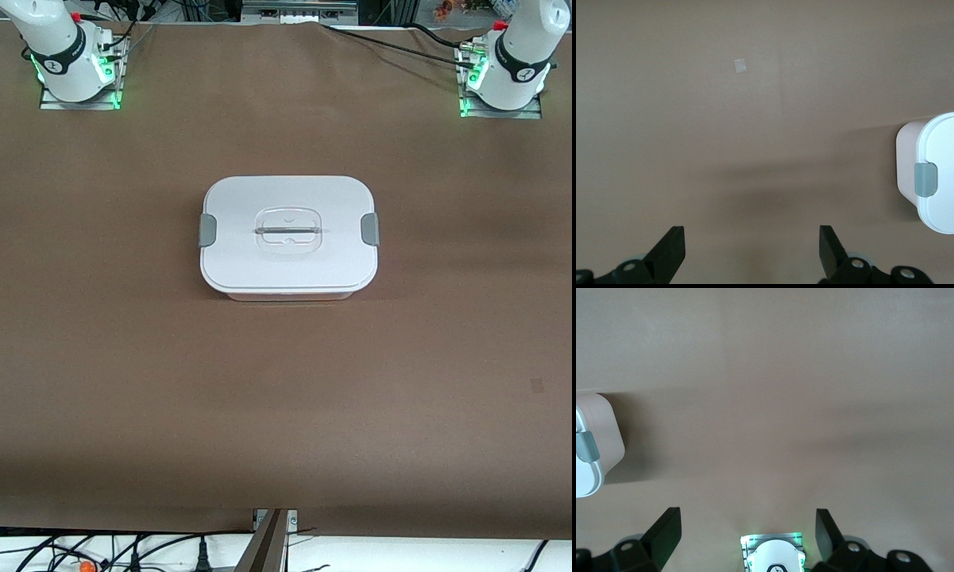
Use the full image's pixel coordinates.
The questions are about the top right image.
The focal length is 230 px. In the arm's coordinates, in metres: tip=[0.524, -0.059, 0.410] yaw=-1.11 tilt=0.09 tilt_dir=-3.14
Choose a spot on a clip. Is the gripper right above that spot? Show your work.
Clip: pixel (924, 179)
Spot straight below the gripper: (769, 141)
Offset right in the image ≈ 0.294 m
Offset up in the image ≈ -0.055 m
Image right, in the arm's axes = (cos(yaw), sin(yaw)) = (cos(-1.11), sin(-1.11)) = (0.445, -0.896)
Image up, in the arm's axes = (-sin(yaw), cos(yaw)) = (0.896, 0.445)
Move = offset right * image right + offset up * image up = 0.294 * (0.445, -0.896) + (-0.055) * (0.896, 0.445) = (0.082, -0.288) m
Target = tip + move = (0.524, -0.059) + (0.082, -0.288) = (0.606, -0.347) m
Distance to move = sqrt(0.082^2 + (-0.288)^2) = 0.299 m
Lined up (within 0.02 m)? 0.299 >= 0.02, so no
